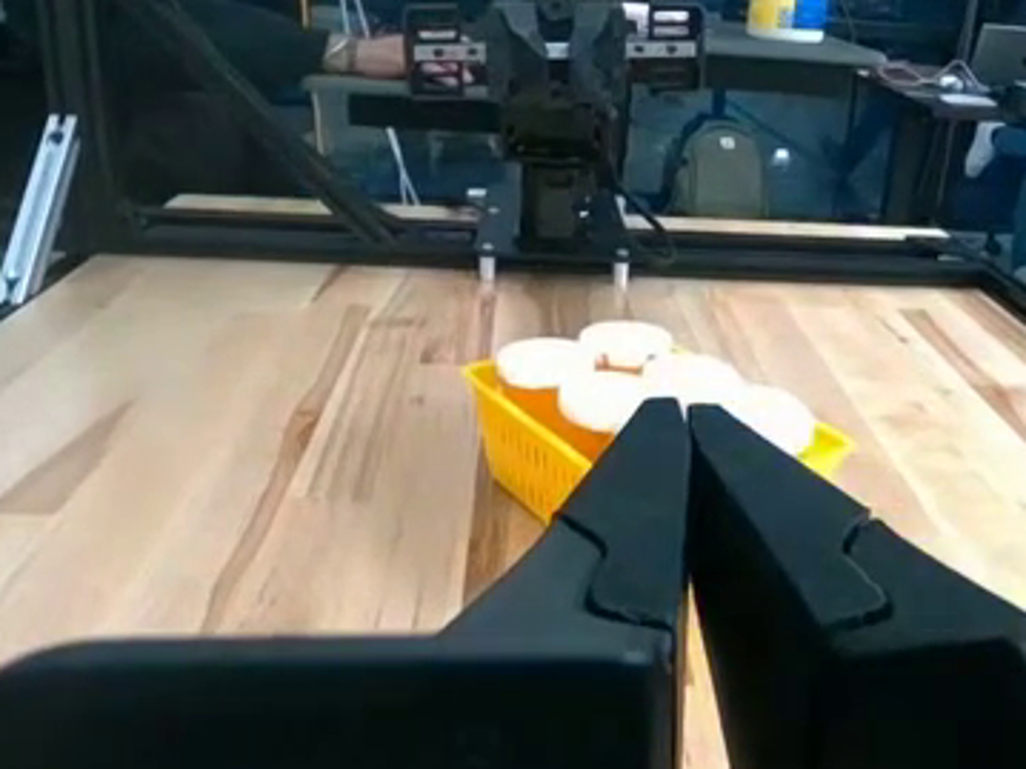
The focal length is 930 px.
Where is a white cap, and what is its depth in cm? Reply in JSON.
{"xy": [538, 361], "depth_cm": 43.1}
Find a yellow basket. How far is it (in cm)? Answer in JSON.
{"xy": [538, 464], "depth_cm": 40.5}
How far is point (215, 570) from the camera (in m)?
0.38
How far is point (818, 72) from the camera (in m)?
1.24
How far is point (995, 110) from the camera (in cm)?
225.6
